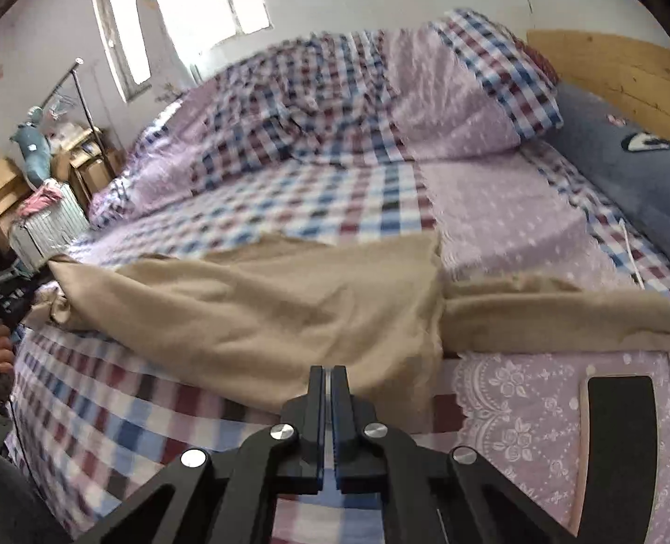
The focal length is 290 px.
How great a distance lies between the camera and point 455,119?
49.1cm

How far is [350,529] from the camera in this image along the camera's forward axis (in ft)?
0.353

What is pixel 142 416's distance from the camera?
17.9 cm

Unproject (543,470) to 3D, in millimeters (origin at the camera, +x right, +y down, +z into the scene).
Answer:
(125, 111, 104)

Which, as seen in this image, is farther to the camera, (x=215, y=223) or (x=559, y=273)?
(x=215, y=223)

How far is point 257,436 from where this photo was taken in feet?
0.217

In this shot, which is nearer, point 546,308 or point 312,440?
point 312,440

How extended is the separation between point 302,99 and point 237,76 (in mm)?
282

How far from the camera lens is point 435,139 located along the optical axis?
52.5 centimetres

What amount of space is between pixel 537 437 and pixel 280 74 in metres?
0.947

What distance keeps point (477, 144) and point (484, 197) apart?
0.194 metres

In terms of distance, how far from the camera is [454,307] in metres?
0.180

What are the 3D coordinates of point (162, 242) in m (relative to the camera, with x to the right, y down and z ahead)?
(-0.322, -0.062, 0.469)

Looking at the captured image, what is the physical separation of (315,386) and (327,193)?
1.298ft

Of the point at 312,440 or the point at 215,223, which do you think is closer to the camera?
the point at 312,440

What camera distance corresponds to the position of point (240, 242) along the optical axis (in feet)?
1.251

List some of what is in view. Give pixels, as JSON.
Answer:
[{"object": "blue pillow", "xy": [635, 177]}, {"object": "suitcase", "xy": [47, 228]}, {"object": "wooden headboard", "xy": [612, 65]}]

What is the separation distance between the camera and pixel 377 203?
1.284 ft
